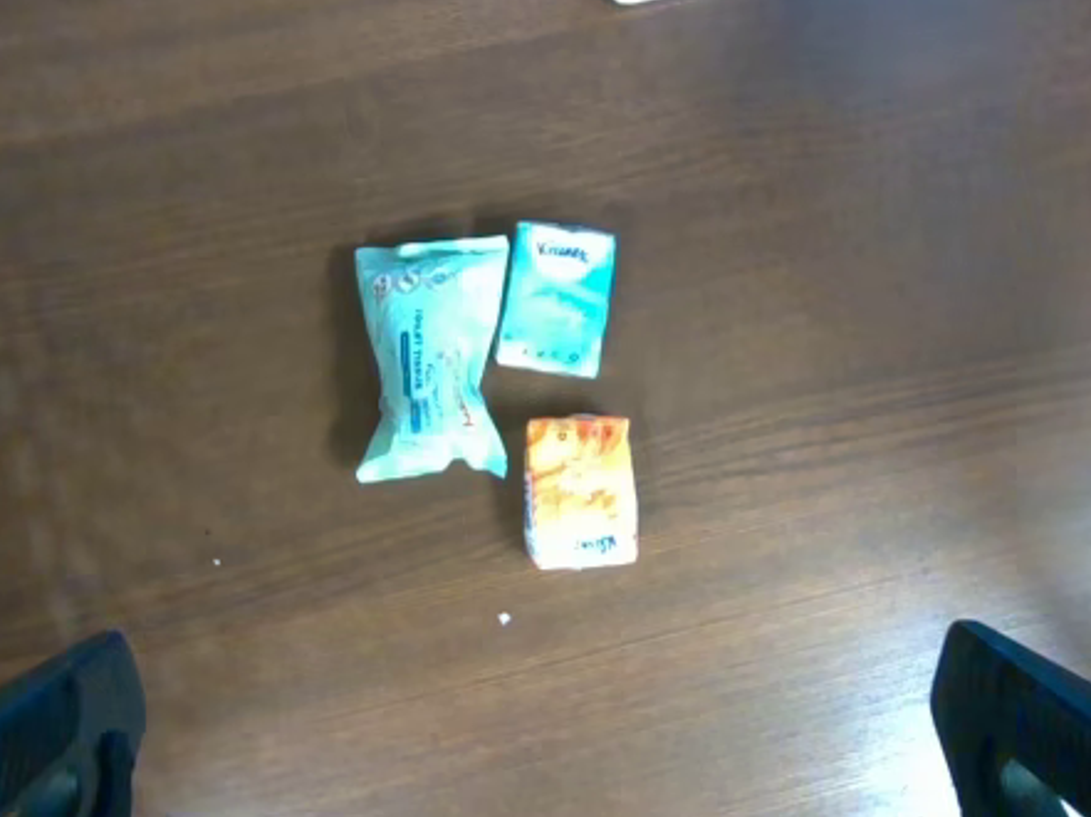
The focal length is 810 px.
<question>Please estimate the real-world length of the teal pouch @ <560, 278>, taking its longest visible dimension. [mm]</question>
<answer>76 mm.</answer>
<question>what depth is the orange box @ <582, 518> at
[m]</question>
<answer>0.403 m.</answer>
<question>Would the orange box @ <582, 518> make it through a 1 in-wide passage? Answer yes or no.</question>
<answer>No.</answer>
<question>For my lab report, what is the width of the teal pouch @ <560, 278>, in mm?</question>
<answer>50 mm.</answer>
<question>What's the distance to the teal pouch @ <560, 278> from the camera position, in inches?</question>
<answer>16.2 in.</answer>
